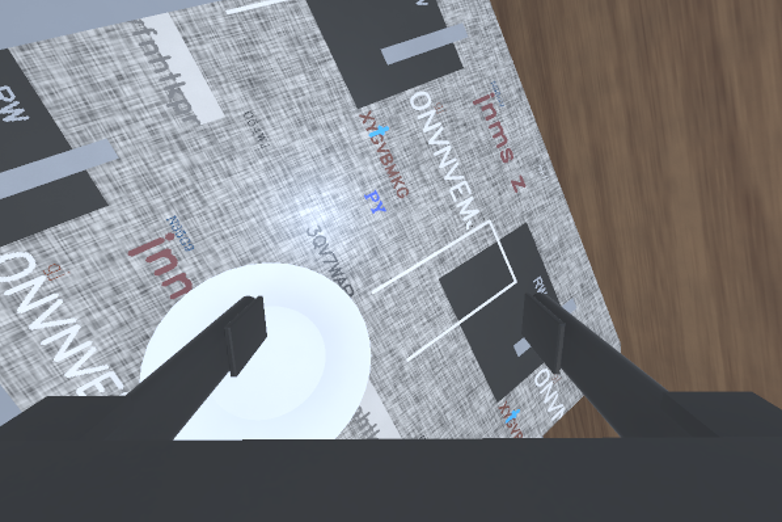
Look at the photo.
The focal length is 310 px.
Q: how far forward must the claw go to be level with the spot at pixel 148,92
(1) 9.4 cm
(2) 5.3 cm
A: (1) 9.4 cm
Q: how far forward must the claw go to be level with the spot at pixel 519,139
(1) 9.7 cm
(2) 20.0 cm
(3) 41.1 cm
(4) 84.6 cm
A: (2) 20.0 cm
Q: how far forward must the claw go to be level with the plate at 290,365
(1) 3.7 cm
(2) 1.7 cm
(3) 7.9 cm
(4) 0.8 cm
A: (3) 7.9 cm
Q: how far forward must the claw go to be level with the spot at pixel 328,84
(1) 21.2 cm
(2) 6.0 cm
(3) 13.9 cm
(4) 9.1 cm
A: (3) 13.9 cm
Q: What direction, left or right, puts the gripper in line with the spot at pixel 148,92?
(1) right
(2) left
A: (2) left
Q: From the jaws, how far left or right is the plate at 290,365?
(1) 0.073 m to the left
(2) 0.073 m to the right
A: (1) 0.073 m to the left
